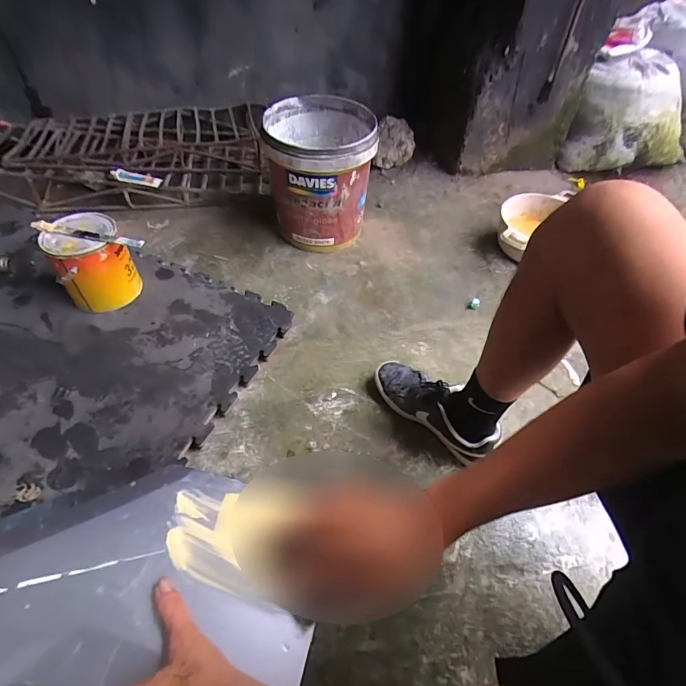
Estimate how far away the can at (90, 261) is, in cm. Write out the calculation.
Endpoints: (67, 215), (116, 310)
Physical size ≈ 24.9 cm
Size in the image = √((116 - 67)² + (310 - 215)²) = 107 px
Focal length ≈ 400 px
Depth = focal length × physical size / size in the image = 400 × 24.9 / 107 = 93.1 cm
